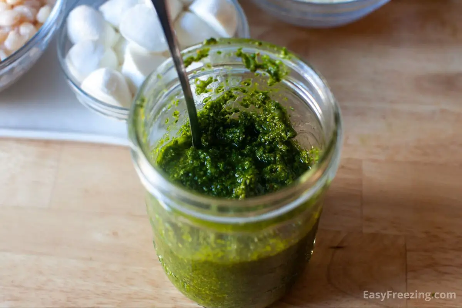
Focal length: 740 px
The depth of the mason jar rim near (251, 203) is 11.2 inches.
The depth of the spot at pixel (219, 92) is 14.0 inches.
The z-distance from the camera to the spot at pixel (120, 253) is 14.8 inches.
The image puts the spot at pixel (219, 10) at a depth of 15.9 inches.
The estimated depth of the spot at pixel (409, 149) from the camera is 16.0 inches.
